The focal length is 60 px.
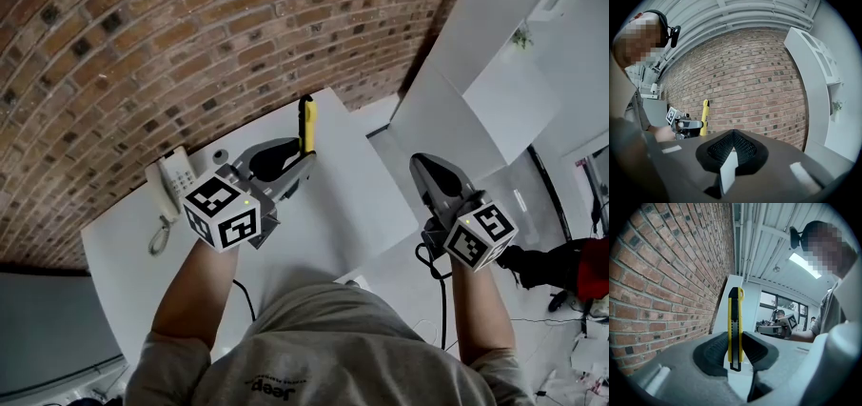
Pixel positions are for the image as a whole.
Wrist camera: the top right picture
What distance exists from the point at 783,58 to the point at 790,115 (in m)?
0.647

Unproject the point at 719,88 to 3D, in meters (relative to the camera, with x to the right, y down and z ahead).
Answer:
(-0.180, -0.129, 0.627)

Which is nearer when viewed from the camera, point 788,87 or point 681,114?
point 681,114

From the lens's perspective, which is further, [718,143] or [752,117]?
[752,117]

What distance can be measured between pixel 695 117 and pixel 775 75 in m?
1.049

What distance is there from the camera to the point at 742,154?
70 millimetres

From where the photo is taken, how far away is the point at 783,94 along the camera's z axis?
1.631 ft

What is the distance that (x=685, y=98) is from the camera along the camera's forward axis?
0.727 meters

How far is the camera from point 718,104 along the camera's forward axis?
2.022 ft

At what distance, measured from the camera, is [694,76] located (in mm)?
721

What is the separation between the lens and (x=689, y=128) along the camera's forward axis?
6.88 inches

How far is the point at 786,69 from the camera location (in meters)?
0.496

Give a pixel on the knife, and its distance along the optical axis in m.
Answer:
[704,117], 0.210 m

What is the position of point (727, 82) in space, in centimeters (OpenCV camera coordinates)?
(-8.4, -19.3, 61.2)

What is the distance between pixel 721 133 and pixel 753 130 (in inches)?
21.22

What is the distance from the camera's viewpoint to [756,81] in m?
0.556

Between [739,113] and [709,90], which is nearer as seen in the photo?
[739,113]

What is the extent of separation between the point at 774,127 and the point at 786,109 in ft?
0.703
